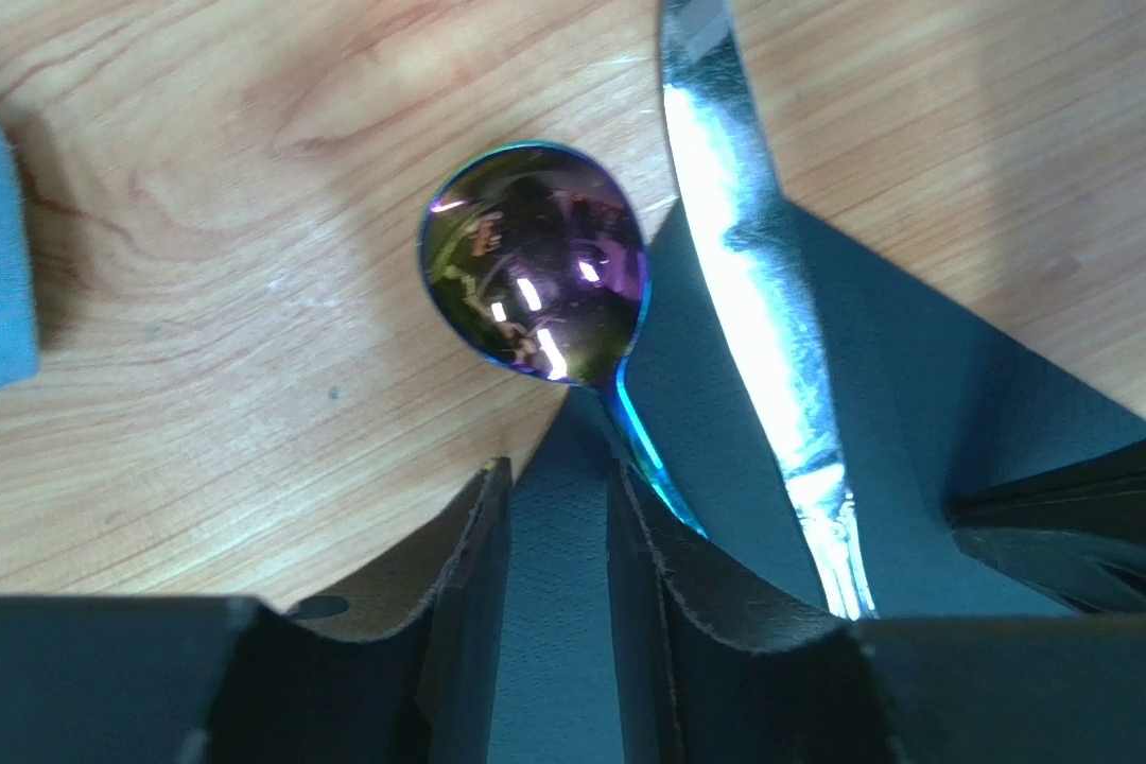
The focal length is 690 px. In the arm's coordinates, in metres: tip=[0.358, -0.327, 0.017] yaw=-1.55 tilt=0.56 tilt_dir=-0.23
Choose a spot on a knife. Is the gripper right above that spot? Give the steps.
Knife: at (750, 271)
Where the gripper would land: (555, 465)
Offset right in the picture ≈ 0.041 m
Offset up in the picture ≈ 0.043 m
Picture right, in the arm's axes = (cos(yaw), sin(yaw)) = (cos(-1.55), sin(-1.55)) = (0.021, -1.000)
Picture up, in the arm's axes = (-sin(yaw), cos(yaw)) = (1.000, 0.021)
Move = offset right * picture right + offset up * picture up = 0.041 * (0.021, -1.000) + 0.043 * (1.000, 0.021) = (0.044, -0.040) m
New position = tip + move = (0.358, -0.327) + (0.044, -0.040) = (0.402, -0.367) m
Distance to move = sqrt(0.044^2 + (-0.040)^2) = 0.059 m
Lined up (within 0.02 m)? 0.059 >= 0.02, so no
